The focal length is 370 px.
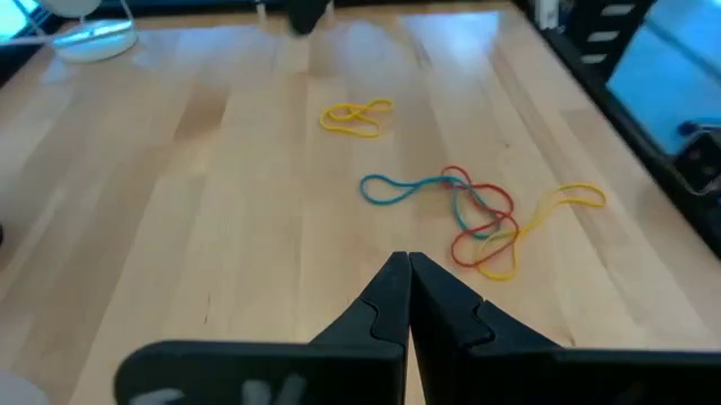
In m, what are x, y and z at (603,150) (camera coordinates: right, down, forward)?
(0.241, -0.057, 0.363)

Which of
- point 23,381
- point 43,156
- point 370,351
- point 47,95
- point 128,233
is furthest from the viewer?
point 47,95

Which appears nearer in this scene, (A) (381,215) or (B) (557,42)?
(A) (381,215)

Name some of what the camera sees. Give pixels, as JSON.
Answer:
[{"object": "single yellow band", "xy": [357, 115]}]

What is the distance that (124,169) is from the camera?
0.35 metres

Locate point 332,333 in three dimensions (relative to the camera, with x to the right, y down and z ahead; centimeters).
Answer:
(-0.5, 2.1, 6.1)

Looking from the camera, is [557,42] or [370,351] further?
[557,42]

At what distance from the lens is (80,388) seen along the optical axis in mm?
229

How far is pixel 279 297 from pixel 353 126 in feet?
0.67

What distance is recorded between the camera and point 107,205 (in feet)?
1.07

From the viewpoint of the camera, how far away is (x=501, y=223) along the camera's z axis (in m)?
0.31

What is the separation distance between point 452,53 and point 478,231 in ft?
0.96

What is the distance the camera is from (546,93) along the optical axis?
42.5cm

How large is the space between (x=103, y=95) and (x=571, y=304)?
54.0 centimetres

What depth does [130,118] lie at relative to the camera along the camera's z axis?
16.01 inches

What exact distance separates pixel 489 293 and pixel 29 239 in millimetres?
376

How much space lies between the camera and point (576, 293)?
0.873ft

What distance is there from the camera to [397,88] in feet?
1.43
